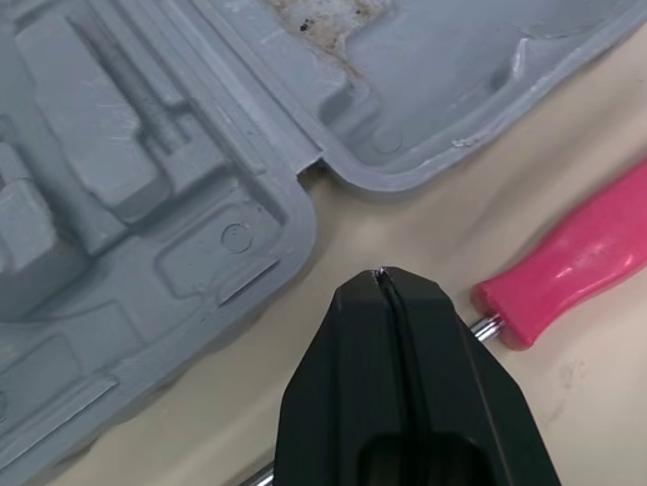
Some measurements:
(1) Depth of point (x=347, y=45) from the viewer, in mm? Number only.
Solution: 148
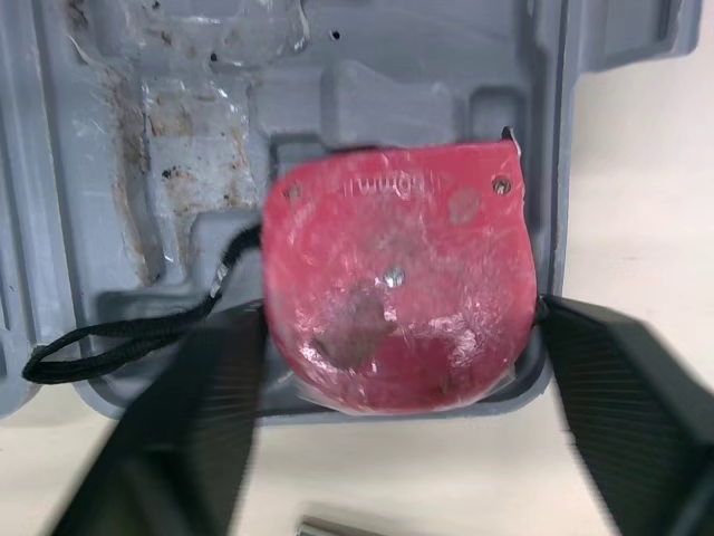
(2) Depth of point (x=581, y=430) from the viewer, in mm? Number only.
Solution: 82
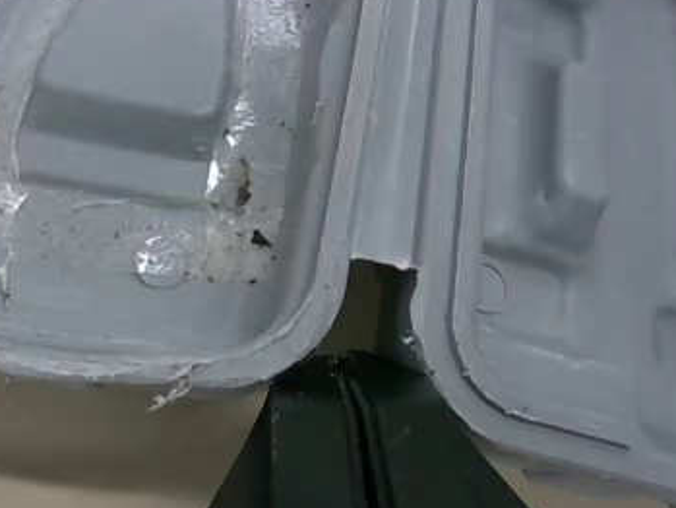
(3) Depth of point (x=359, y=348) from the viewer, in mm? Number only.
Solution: 95
